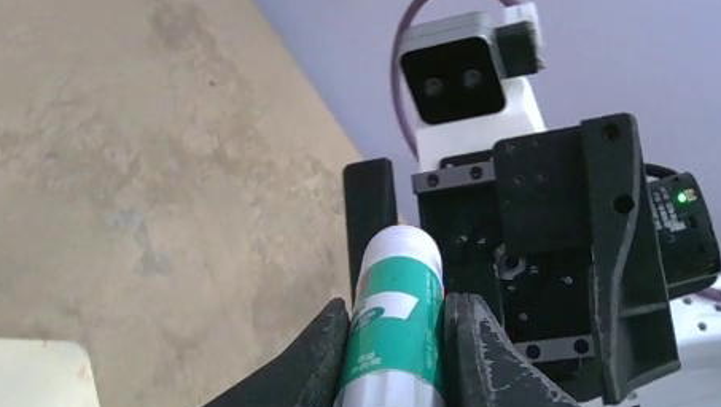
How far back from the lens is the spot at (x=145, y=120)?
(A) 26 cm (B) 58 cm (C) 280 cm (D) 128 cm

B

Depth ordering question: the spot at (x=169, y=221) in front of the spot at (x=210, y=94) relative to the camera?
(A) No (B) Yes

B

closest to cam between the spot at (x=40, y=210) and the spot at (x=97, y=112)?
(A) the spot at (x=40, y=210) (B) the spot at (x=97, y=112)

A

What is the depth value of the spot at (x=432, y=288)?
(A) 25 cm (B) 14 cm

B

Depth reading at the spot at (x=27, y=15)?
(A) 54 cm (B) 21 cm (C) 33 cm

A

